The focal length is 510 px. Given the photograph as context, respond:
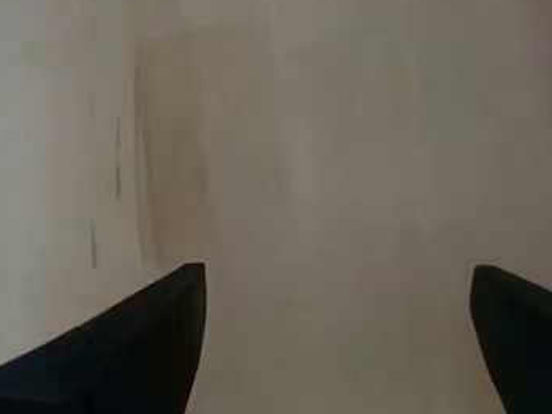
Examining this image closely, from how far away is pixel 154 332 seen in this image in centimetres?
7.6

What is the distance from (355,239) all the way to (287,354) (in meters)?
0.040

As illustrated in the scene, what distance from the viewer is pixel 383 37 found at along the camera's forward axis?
15.6 centimetres

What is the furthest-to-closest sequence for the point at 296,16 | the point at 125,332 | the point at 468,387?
the point at 296,16 → the point at 468,387 → the point at 125,332

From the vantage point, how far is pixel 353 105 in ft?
0.511

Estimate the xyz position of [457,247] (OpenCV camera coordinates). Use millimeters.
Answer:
(53, 12, 145)

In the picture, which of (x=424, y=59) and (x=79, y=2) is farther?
(x=79, y=2)

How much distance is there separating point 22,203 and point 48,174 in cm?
1.3

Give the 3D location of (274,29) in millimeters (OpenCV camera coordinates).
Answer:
(0, -57, 163)

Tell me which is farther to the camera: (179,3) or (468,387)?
(179,3)

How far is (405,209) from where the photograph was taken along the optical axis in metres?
0.149

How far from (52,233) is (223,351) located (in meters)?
0.069

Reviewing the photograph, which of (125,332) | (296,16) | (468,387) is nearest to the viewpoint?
(125,332)

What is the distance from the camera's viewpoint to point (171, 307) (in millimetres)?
83

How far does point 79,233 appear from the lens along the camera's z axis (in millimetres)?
170

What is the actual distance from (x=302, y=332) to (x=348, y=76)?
7.9 cm

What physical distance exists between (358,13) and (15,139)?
12.3 centimetres

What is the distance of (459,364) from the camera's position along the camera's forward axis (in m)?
0.142

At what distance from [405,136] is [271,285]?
60 millimetres

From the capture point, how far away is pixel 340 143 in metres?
0.155

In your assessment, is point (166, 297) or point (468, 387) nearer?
point (166, 297)

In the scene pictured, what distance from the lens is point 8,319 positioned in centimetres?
17.3

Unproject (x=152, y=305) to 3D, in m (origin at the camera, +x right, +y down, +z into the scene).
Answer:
(-0.020, 0.016, 0.084)
